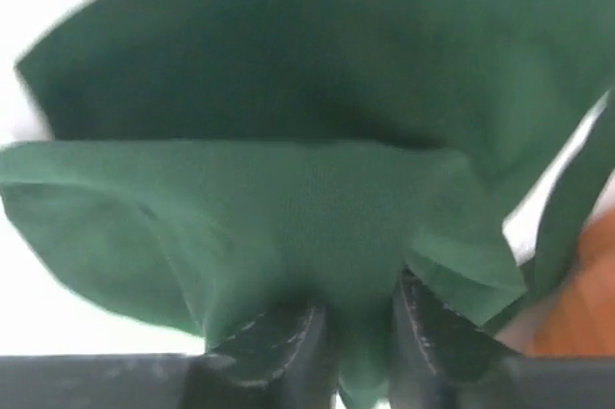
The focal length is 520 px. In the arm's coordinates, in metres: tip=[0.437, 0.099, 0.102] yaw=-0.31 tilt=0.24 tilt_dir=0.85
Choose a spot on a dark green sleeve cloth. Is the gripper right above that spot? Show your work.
Dark green sleeve cloth: pixel (338, 235)
Spot straight below the gripper: (361, 258)
Gap right in the image ≈ -0.007 m
Gap up in the image ≈ 0.015 m
Image right, in the arm's axes = (cos(yaw), sin(yaw)) = (cos(-0.31), sin(-0.31)) = (0.952, -0.305)
Image up, in the arm's axes = (-sin(yaw), cos(yaw)) = (0.305, 0.952)
Move = gap right · image right + gap up · image up = -0.007 · (0.952, -0.305) + 0.015 · (0.305, 0.952) = (-0.002, 0.016) m
New position = tip + move = (0.437, 0.099) + (-0.002, 0.016) = (0.435, 0.115) m
Distance to move = √((-0.002)² + 0.016²) = 0.016 m
Lined up (within 0.02 m)? 0.016 < 0.02, so yes
